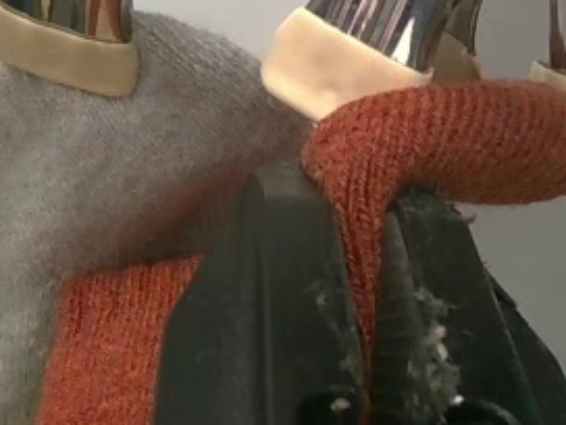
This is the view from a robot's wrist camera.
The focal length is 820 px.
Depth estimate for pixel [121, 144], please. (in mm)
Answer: Approximately 106mm.
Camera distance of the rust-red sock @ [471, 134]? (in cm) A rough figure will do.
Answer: Approximately 8cm.
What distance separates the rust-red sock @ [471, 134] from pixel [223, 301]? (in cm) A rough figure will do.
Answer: Approximately 3cm.
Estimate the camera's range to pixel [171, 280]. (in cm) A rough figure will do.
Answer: Approximately 10cm.
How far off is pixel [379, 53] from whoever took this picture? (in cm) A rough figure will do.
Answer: Approximately 10cm.
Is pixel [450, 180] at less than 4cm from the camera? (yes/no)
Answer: No.
